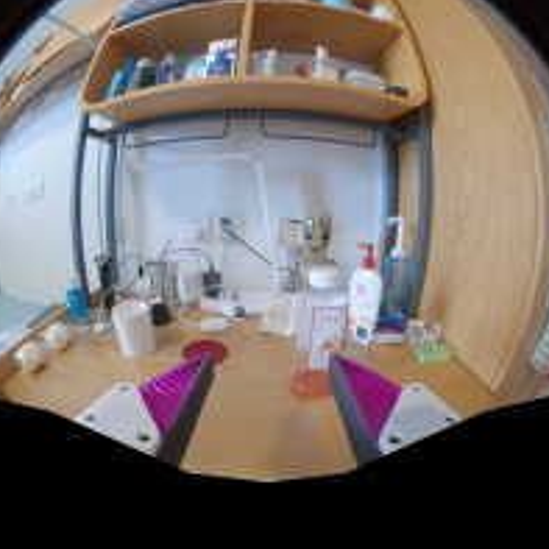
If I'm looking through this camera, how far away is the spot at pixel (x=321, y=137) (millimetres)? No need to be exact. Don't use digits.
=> six hundred twelve millimetres
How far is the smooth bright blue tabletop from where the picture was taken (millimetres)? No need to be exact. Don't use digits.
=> not visible
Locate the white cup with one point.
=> (x=132, y=330)
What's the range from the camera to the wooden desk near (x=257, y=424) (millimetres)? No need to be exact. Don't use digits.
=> two hundred seventy millimetres
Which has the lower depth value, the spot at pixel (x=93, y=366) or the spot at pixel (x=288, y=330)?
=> the spot at pixel (x=93, y=366)
